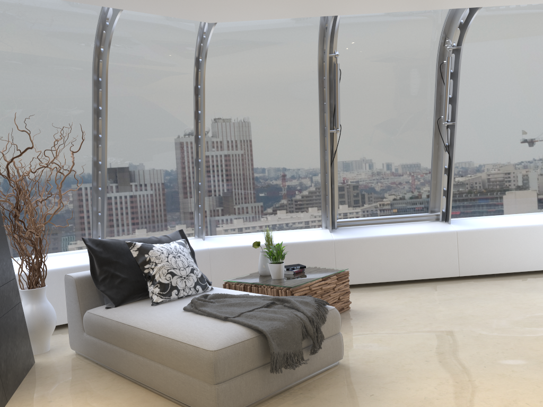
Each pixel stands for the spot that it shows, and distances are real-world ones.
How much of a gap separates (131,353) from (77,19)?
3.28 meters

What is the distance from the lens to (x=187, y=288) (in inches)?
151

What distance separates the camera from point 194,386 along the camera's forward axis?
8.90 feet

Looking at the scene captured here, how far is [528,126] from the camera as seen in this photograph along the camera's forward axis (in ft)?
19.8

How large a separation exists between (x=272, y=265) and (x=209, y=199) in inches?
74.6

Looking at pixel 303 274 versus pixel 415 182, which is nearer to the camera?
pixel 303 274

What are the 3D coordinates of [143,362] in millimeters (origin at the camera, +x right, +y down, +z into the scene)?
(-851, 1058, 3124)

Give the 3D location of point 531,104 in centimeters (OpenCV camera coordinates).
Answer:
(330, -126, 596)

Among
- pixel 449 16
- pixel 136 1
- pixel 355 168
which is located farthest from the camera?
pixel 355 168

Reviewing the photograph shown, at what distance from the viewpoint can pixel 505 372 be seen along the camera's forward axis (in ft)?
9.95

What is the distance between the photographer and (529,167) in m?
6.22

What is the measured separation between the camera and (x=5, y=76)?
456cm

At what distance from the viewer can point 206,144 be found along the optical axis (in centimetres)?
591

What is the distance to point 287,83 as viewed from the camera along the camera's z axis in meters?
5.73

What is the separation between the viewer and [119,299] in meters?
3.72

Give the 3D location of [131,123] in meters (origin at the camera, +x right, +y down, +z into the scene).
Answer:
(-1.60, -0.91, 5.36)

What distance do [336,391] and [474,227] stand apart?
3.78 m

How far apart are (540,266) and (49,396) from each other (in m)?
5.61

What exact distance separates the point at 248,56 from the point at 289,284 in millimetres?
2834

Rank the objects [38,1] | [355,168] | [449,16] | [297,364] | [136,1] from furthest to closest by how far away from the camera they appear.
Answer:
[355,168], [449,16], [38,1], [136,1], [297,364]

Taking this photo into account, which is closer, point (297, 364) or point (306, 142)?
point (297, 364)

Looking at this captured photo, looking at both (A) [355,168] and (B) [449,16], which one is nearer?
(B) [449,16]

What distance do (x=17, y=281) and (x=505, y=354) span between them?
14.3ft
